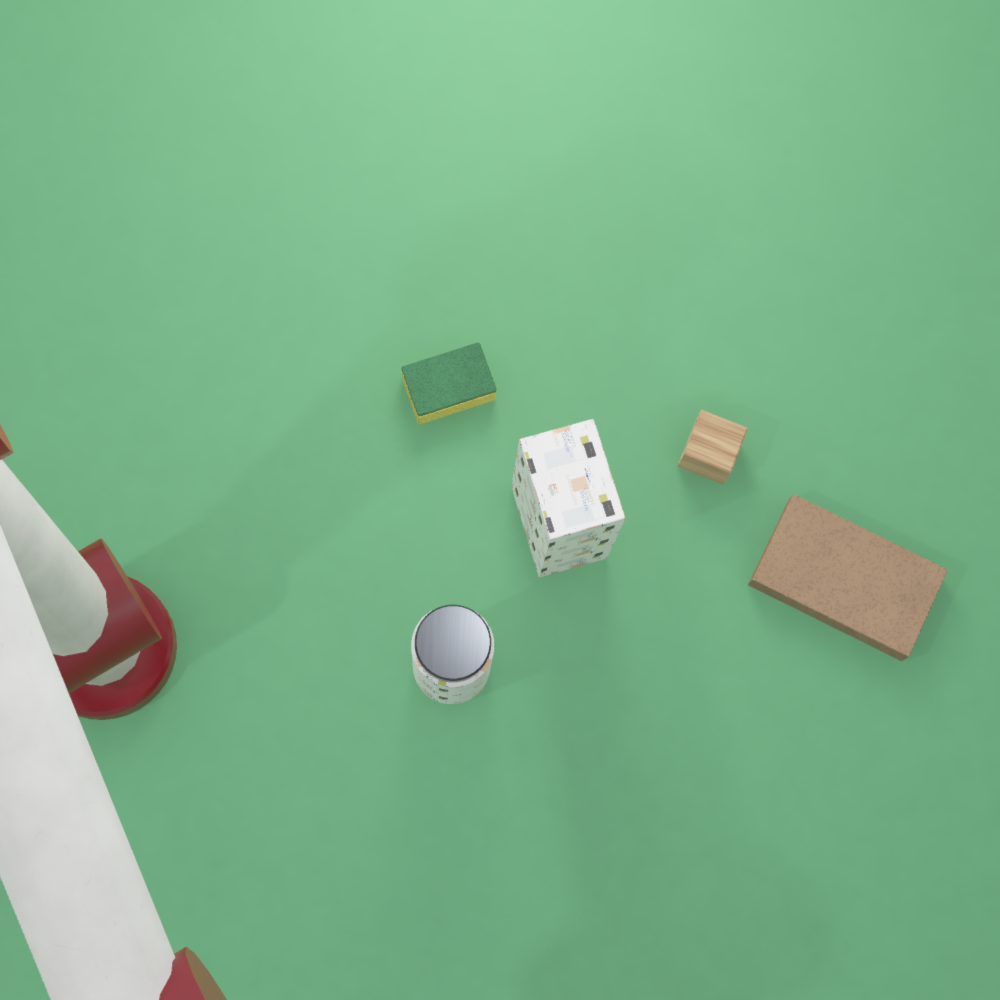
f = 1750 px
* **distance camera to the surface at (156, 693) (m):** 1.7
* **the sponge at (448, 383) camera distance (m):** 1.8
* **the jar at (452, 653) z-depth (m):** 1.6
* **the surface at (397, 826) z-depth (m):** 1.7
